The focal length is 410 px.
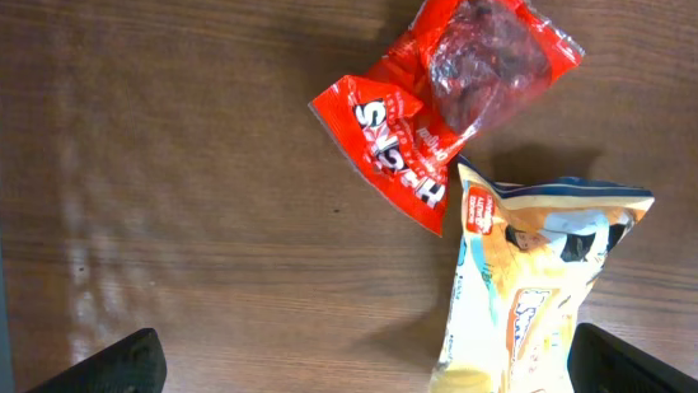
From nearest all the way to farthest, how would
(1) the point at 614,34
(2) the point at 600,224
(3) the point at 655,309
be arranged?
(2) the point at 600,224, (1) the point at 614,34, (3) the point at 655,309

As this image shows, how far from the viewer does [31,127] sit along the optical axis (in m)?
0.291

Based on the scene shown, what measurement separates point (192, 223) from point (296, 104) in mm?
113

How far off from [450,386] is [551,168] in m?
0.166

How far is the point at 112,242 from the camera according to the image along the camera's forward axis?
304 millimetres

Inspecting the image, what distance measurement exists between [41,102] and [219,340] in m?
0.206

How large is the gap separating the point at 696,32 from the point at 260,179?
1.042 ft

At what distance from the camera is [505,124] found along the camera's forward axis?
0.933 ft

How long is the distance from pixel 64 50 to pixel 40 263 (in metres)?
0.152

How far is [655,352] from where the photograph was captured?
0.311 metres

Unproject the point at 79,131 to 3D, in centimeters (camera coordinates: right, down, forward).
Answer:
(-18.4, -4.4, 29.1)

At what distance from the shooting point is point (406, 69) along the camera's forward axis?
0.828 feet

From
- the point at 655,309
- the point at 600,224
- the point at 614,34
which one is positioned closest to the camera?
the point at 600,224

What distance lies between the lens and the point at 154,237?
303 mm

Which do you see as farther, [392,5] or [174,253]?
[174,253]

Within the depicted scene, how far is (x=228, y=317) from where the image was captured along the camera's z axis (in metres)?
0.312

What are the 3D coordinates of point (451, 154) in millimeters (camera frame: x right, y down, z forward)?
(63, -25, 248)

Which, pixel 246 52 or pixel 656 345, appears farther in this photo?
pixel 656 345

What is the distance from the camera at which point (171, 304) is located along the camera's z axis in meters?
0.311

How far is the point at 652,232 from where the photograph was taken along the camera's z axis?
11.59 inches

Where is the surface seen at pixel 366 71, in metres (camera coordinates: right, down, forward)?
(0.012, -0.084, 0.279)

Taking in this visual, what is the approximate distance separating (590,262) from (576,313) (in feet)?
0.282
